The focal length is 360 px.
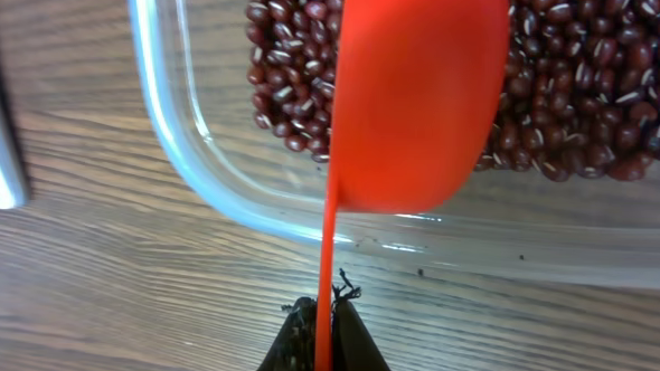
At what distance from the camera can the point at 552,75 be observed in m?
0.11

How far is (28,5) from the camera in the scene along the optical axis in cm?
19.9

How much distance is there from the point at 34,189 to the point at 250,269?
16.4 centimetres

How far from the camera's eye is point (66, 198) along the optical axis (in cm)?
23.1

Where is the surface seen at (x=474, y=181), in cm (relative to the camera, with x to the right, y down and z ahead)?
(5.9, -0.2, 14.8)

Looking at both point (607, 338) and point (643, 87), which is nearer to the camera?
point (643, 87)

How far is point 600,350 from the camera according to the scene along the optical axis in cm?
14.8

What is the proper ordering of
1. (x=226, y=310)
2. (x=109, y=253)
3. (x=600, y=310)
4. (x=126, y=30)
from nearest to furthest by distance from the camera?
1. (x=600, y=310)
2. (x=126, y=30)
3. (x=226, y=310)
4. (x=109, y=253)

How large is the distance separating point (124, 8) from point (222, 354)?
200mm

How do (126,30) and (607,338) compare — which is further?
(126,30)

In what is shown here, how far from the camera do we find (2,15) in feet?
0.68

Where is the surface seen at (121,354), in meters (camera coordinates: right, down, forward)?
(-0.148, 0.120, 0.256)

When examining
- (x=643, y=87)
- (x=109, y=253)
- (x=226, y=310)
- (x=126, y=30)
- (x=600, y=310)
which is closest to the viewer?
(x=643, y=87)

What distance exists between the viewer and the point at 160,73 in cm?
9.7

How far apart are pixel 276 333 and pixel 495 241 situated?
0.416 feet

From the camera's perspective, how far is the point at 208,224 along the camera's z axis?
0.20 meters

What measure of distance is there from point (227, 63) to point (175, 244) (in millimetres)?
109

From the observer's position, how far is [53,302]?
26.6 cm

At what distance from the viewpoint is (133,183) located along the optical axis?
0.21 meters

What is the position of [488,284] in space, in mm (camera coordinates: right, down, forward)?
(69, 43, 157)

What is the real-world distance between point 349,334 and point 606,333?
0.14 m

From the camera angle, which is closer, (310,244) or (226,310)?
(310,244)

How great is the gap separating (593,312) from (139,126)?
23.2 cm
